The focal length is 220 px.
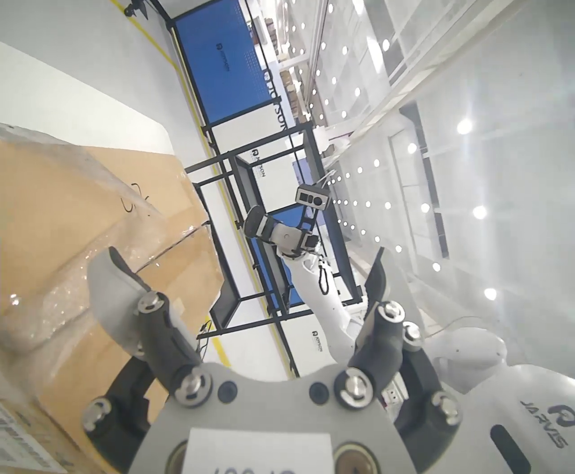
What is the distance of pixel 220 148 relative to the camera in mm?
3067

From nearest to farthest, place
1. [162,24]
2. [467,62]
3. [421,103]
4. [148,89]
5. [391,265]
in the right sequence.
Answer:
[391,265] < [148,89] < [162,24] < [467,62] < [421,103]

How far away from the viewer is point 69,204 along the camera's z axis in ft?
0.505

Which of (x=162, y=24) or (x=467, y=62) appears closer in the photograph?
(x=162, y=24)

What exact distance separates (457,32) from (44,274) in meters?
5.150

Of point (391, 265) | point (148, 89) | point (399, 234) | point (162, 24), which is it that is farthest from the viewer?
point (399, 234)

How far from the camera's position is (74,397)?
0.122 m

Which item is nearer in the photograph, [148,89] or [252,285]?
[148,89]

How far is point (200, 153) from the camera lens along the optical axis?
108.43 inches

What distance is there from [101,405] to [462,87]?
5492mm

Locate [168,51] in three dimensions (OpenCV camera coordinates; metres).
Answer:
(-1.345, -2.407, 2.567)

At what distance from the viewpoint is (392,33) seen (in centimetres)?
371.5

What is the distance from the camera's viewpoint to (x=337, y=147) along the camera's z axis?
551.0cm

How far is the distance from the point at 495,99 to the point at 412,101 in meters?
1.462

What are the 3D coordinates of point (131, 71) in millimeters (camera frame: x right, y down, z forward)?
(-1212, -1438, 1709)

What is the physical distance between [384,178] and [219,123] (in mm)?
4072

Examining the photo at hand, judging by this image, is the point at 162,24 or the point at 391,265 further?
the point at 162,24

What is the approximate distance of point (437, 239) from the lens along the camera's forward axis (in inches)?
174.38

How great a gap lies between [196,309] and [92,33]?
2201 mm

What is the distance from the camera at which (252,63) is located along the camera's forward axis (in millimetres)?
2731

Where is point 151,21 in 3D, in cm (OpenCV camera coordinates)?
(-142.5, -254.0, 226.1)

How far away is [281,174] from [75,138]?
2850 millimetres

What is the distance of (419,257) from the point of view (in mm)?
4938
